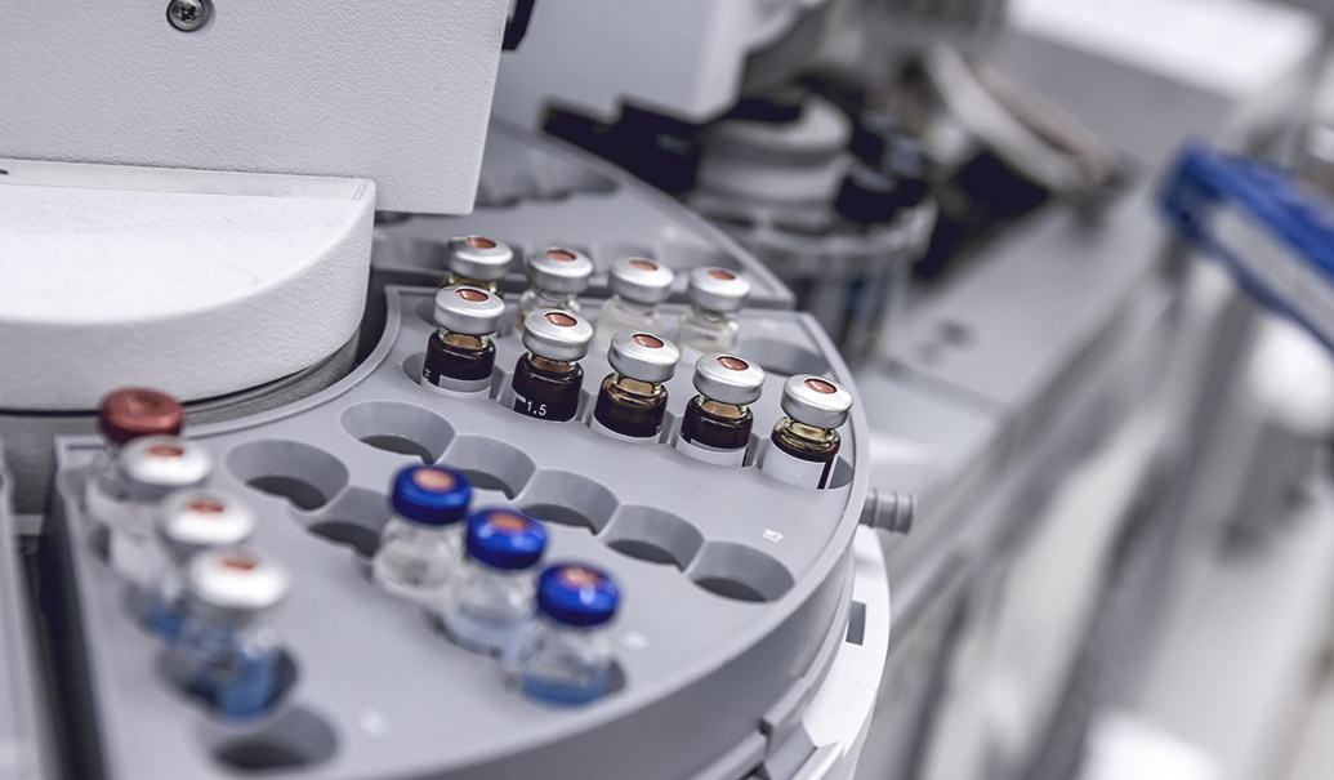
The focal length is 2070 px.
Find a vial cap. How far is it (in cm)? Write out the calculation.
Position in the image: (237, 580)
Edges: (187, 575), (290, 585)
Size in pixels = √((290 - 187)² + (585 - 575)²) = 103 px
Real size ≈ 1.2 cm
Depth = focal length × real size / size in pixels = 2070 × 1.2 / 103 = 24.1 cm
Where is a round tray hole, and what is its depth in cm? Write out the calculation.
Position in the image: (277, 744)
Edges: (214, 756), (337, 735)
Size in pixels = √((337 - 214)² + (756 - 735)²) = 125 px
Real size ≈ 1.5 cm
Depth = focal length × real size / size in pixels = 2070 × 1.5 / 125 = 24.8 cm
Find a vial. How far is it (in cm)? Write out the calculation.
Position in the image: (230, 632)
Edges: (226, 716), (235, 548)
Size in pixels = √((235 - 226)² + (716 - 548)²) = 168 px
Real size ≈ 1.9 cm
Depth = focal length × real size / size in pixels = 2070 × 1.9 / 168 = 23.4 cm
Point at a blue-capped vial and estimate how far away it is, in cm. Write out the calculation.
Position in the image: (495, 582)
Edges: (478, 653), (513, 509)
Size in pixels = √((513 - 478)² + (653 - 509)²) = 148 px
Real size ≈ 1.8 cm
Depth = focal length × real size / size in pixels = 2070 × 1.8 / 148 = 25.2 cm
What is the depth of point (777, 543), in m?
0.293
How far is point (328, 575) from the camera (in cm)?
26.2
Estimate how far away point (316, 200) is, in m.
0.308
